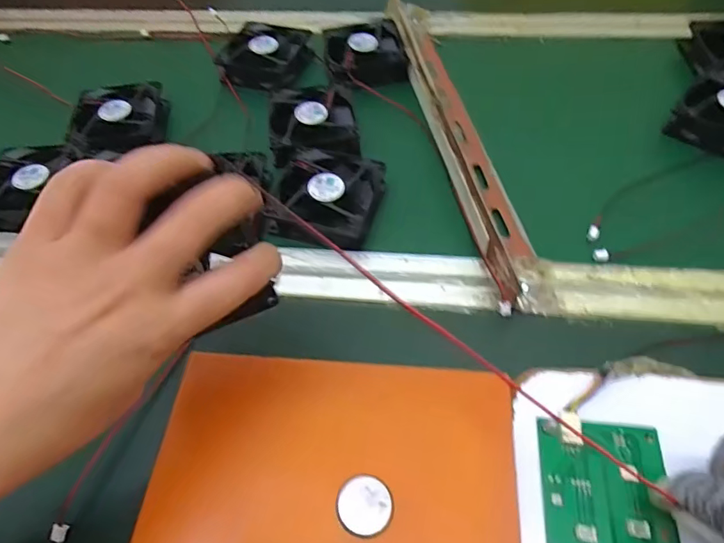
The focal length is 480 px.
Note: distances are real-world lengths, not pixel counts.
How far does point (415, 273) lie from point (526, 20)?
14.93 inches

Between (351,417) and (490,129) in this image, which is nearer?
(351,417)

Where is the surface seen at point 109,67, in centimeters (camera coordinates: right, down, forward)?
(-35.6, -28.8, 68.4)

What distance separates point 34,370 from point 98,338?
0.023 meters

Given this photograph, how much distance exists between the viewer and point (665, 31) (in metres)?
0.503

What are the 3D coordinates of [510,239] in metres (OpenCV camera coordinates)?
(0.116, -0.025, 0.377)

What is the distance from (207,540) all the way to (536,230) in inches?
18.53

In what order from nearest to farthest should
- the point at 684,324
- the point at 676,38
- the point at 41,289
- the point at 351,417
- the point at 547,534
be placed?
the point at 41,289
the point at 547,534
the point at 351,417
the point at 684,324
the point at 676,38

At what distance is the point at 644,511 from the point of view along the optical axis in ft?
0.823

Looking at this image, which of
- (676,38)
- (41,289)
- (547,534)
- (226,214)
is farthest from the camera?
(676,38)

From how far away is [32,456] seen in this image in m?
0.182

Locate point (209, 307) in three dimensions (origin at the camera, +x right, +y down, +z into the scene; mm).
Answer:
(-65, 15, 206)

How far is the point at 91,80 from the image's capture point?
2.202ft

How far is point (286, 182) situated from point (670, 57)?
418mm

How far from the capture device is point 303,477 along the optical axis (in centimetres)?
27.3

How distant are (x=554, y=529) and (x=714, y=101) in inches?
15.26

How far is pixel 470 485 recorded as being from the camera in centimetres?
26.6

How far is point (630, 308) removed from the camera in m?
0.335

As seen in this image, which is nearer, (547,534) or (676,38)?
(547,534)

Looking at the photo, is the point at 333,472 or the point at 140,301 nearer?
the point at 140,301

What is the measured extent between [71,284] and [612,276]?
0.335 meters

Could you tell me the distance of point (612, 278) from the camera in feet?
1.147

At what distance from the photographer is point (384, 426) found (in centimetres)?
28.6
